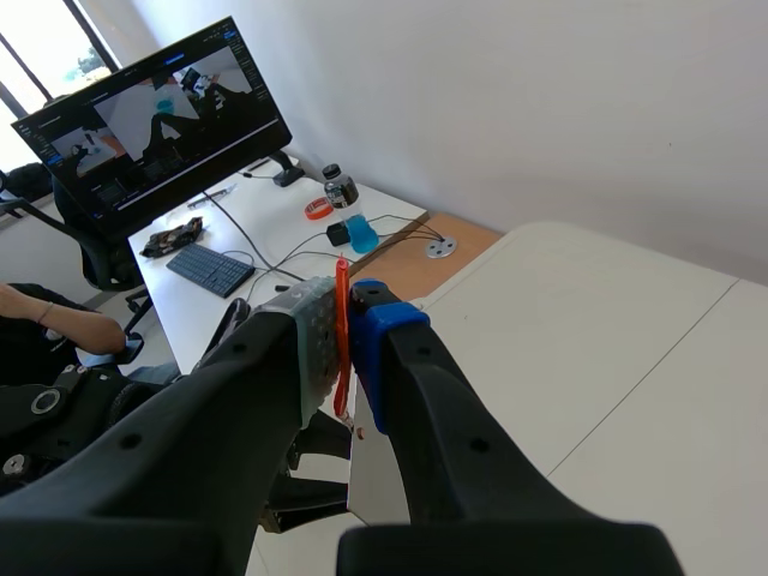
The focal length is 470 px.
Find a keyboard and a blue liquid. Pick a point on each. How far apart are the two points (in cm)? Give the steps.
Keyboard: at (209, 269), depth ~ 135.7 cm
Blue liquid: at (364, 239), depth ~ 115.4 cm
Offset in the image plane ~ 46.5 cm
Depth offset = 135.7 - 115.4 = 20.3 cm
Straight-line distance = sqrt(offset in the image plane**2 + depth offset**2) = sqrt(46.5**2 + 20.3**2) = 50.7 cm
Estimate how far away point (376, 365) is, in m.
0.106
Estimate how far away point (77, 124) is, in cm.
118.0
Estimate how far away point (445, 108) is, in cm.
93.5
